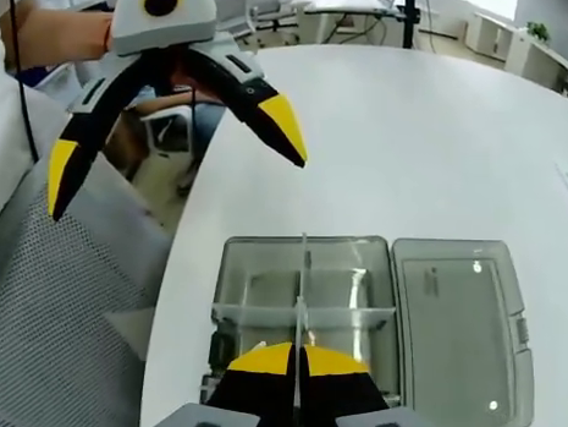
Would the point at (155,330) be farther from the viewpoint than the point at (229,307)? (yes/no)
Yes

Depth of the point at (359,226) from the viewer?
9.2 inches

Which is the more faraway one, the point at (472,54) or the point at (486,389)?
The point at (472,54)

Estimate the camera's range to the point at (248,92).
6.0 inches

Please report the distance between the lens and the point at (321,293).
7.7 inches

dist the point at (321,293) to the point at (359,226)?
2.9 inches

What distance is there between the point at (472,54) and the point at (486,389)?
182.5 inches

